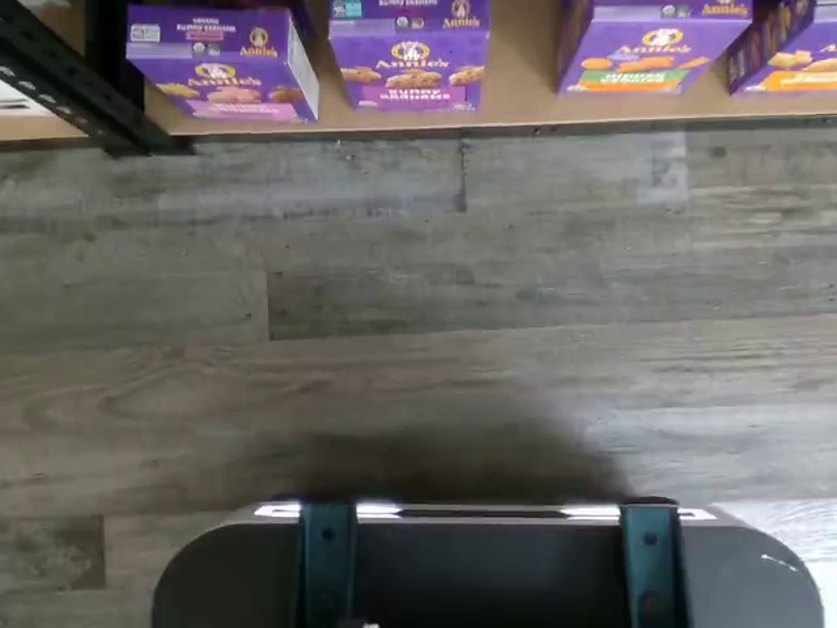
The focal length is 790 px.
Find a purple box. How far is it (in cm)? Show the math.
Location: (411, 55)
Edges: (335, 55), (487, 55)
Span in pixels = 487 − 335 = 152 px
Real span ≈ 13.7 cm
Distance from the camera = focal length × real span / span in pixels = 790 × 13.7 / 152 = 71.2 cm
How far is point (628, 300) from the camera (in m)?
0.929
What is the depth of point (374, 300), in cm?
93.3
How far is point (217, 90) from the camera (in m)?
0.758
